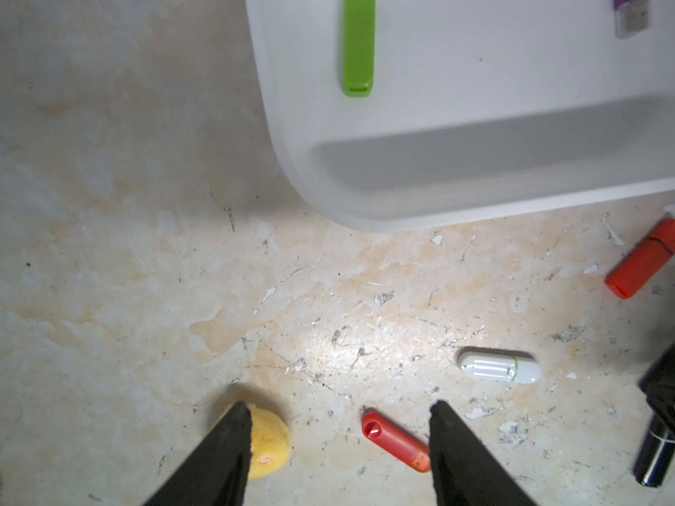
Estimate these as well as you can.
What's the depth of pixel (449,289) in this frame? Answer in a sentence. Answer: I'd estimate 196 millimetres.
i need the depth for the white drive located at (499,365)
Tell me briefly. Answer: 194 millimetres from the camera.
Based on this photo, what's the distance between the green flash drive located at (359,47) and pixel (449,289)? Answer in a sentence. Answer: I get 153 millimetres.
Estimate the camera's range to the small yellow toy located at (268,442). Tell me briefly. Answer: Roughly 192 millimetres from the viewpoint.
How far into the scene is pixel (299,255), counting from the camera? Answer in a sentence. Answer: I'd say 197 millimetres.
What distance is the red rounded drive located at (395,442) from the camera at? Tell me briefly. Answer: Roughly 208 millimetres from the viewpoint.
